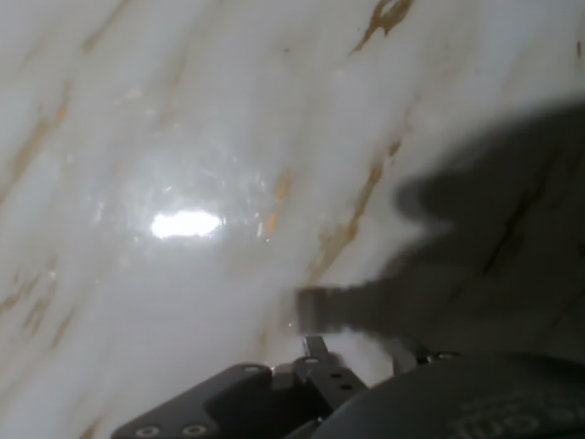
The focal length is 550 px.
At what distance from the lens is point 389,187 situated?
0.342 m

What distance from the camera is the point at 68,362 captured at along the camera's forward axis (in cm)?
34.1

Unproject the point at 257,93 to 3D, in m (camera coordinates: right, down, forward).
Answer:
(-0.021, -0.077, 0.338)

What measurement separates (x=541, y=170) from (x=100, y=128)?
271 mm

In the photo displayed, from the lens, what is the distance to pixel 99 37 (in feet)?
1.096

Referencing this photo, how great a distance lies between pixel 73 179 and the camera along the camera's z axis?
0.336 metres

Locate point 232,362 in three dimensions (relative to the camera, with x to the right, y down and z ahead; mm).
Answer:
(-38, 90, 343)

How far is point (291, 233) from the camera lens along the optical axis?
34.2cm

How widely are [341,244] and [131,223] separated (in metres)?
0.132

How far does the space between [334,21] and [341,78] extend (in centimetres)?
3.5

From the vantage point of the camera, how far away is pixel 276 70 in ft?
1.109

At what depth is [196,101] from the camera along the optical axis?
0.337 metres

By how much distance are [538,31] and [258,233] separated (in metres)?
0.208

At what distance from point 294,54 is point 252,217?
10.3 cm

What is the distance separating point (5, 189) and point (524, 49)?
329 mm

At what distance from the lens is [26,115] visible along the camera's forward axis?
334 millimetres

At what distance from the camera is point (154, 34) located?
0.335 metres

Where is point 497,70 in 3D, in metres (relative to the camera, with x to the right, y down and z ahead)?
(0.124, -0.090, 0.341)
